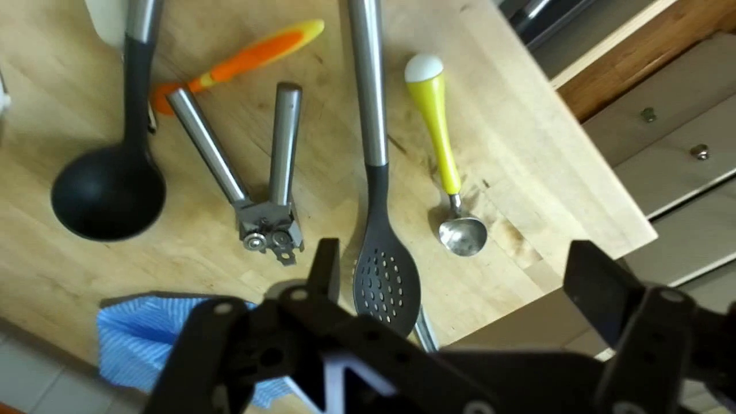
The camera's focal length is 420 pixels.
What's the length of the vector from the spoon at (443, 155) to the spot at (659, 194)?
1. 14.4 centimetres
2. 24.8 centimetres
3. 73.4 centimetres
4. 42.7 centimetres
3. 73.4 centimetres
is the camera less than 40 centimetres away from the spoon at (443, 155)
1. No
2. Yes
2. Yes
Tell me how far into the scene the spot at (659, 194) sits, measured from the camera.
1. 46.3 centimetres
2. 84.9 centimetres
2. 84.9 centimetres
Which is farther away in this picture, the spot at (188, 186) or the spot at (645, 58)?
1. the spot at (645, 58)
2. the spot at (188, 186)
1. the spot at (645, 58)
